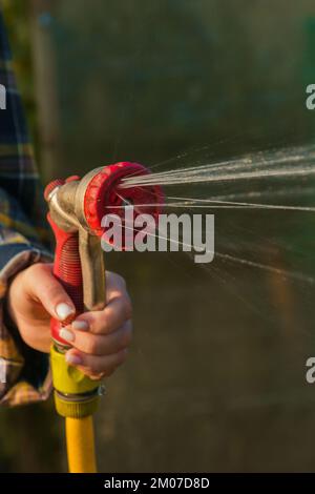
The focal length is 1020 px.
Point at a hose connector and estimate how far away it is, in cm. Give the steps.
Location: (72, 388)
Opposite edges: (51, 345), (87, 415)
Apparent size = √((87 - 51)² + (415 - 345)²) = 79 px
Physical size ≈ 6.0 cm
Distance = focal length · physical size / apparent size = 1020 · 6.0 / 79 = 77.5 cm
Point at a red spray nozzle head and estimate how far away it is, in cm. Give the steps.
Location: (101, 198)
Opposite edges: (49, 206), (161, 188)
Apparent size = √((161 - 49)² + (206 - 188)²) = 113 px
Physical size ≈ 7.4 cm
Distance = focal length · physical size / apparent size = 1020 · 7.4 / 113 = 66.8 cm
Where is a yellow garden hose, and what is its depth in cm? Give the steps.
Location: (81, 445)
Opposite edges: (79, 418), (83, 472)
Apparent size = √((83 - 79)² + (472 - 418)²) = 54 px
Physical size ≈ 4.2 cm
Distance = focal length · physical size / apparent size = 1020 · 4.2 / 54 = 79.3 cm
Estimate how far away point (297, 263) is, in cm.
78.7
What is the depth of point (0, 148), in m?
0.959
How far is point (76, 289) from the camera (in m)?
0.743
